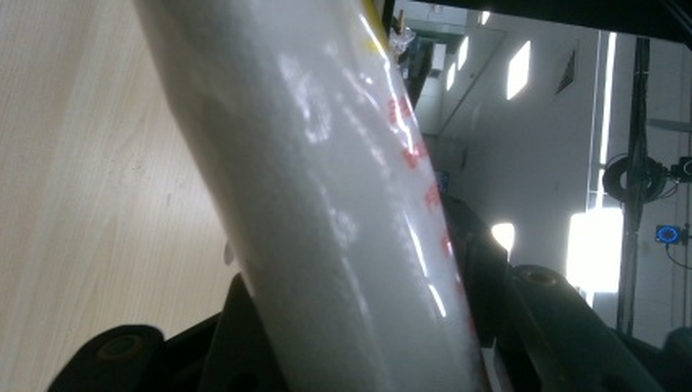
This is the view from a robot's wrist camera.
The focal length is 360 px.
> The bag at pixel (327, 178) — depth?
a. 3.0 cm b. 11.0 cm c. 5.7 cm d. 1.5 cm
c
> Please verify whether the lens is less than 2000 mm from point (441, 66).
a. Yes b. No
b
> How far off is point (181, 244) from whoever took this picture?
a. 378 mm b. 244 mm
a
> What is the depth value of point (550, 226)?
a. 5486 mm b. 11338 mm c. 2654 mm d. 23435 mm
c
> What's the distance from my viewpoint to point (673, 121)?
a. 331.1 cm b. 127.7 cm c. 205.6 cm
c
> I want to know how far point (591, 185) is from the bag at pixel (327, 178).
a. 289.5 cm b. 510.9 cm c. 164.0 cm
a
